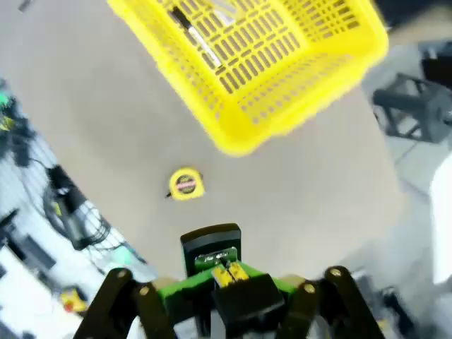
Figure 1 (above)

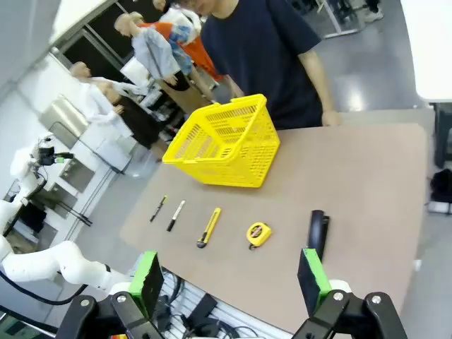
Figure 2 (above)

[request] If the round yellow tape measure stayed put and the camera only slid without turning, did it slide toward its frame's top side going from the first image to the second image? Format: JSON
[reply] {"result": "yes"}
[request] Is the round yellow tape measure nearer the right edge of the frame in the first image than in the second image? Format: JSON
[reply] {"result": "no"}
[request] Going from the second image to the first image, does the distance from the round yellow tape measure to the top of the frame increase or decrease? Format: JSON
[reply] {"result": "decrease"}
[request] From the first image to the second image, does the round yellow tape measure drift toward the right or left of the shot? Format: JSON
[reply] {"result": "right"}
